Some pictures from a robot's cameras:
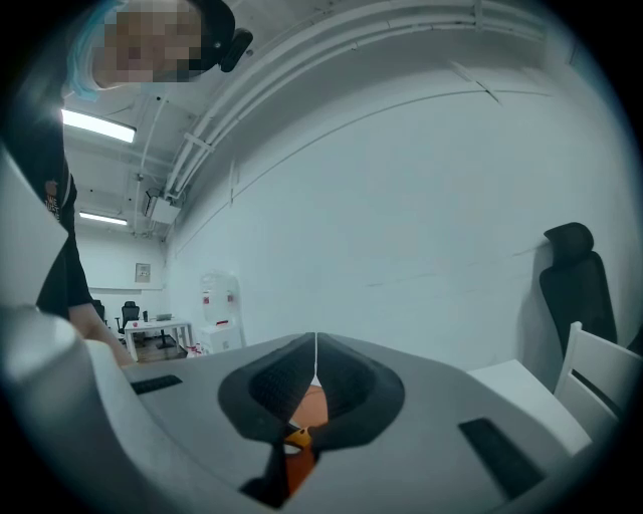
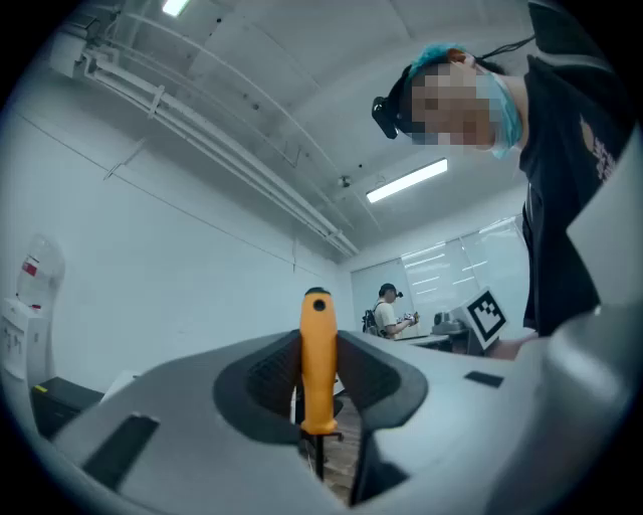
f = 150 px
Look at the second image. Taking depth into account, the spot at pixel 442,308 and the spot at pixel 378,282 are 118 cm apart.
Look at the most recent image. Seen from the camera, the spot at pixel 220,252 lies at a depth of 143 cm.
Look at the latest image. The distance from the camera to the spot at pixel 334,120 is 187 cm.
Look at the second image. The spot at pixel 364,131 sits 201 cm from the camera.
